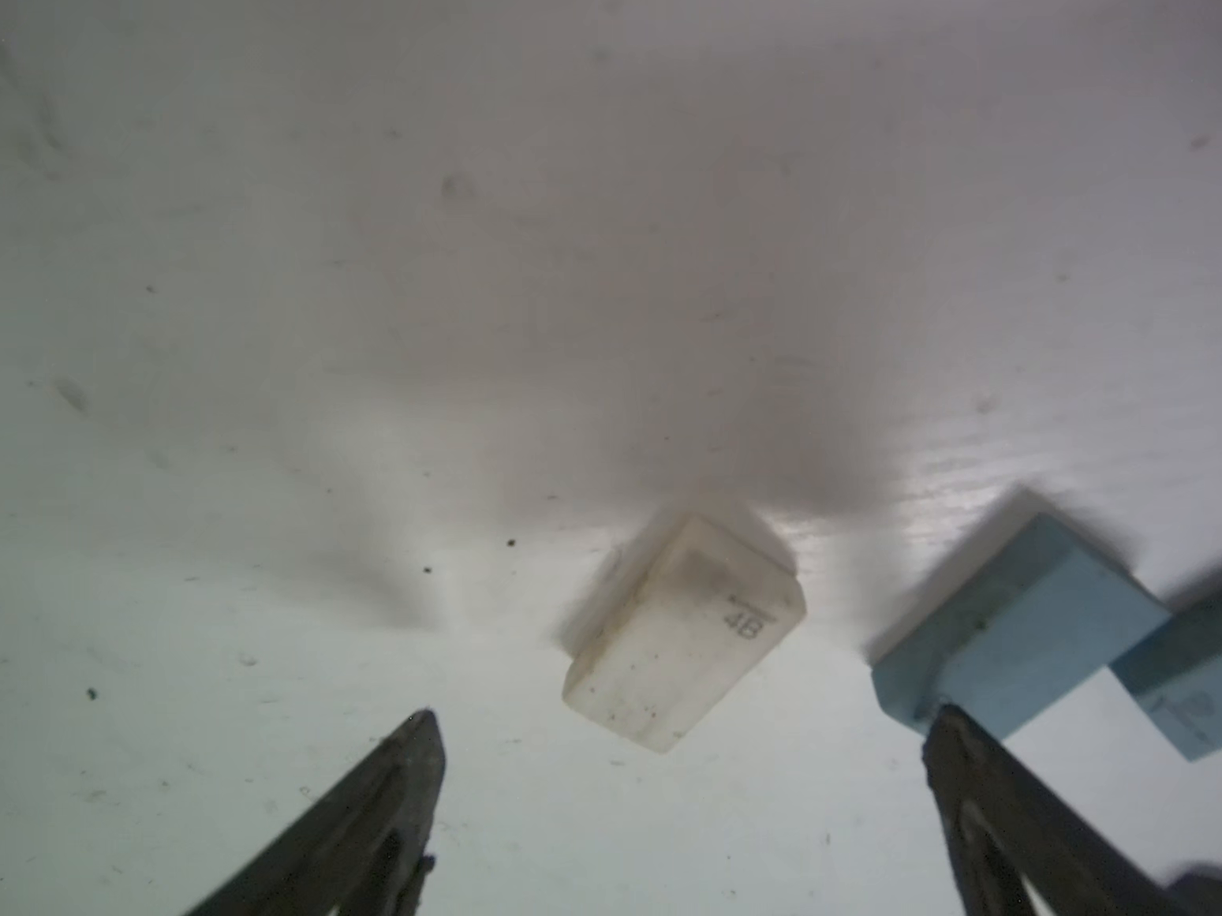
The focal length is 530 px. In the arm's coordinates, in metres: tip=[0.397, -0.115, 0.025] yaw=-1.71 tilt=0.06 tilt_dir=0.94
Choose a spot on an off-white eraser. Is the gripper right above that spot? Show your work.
Off-white eraser: at (711, 608)
Where the gripper would land: (692, 704)
Offset right in the picture ≈ 0.004 m
Offset up in the picture ≈ 0.022 m
Picture right, in the arm's axes = (cos(yaw), sin(yaw)) = (cos(-1.71), sin(-1.71)) = (-0.139, -0.990)
Picture up, in the arm's axes = (-sin(yaw), cos(yaw)) = (0.990, -0.139)
Move = offset right × picture right + offset up × picture up = 0.004 × (-0.139, -0.990) + 0.022 × (0.990, -0.139) = (0.021, -0.007) m
Target = tip + move = (0.397, -0.115) + (0.021, -0.007) = (0.418, -0.122) m
Distance to move = √(0.021² + (-0.007)²) = 0.022 m
Lined up (within 0.02 m)? 0.022 ≥ 0.02, so no
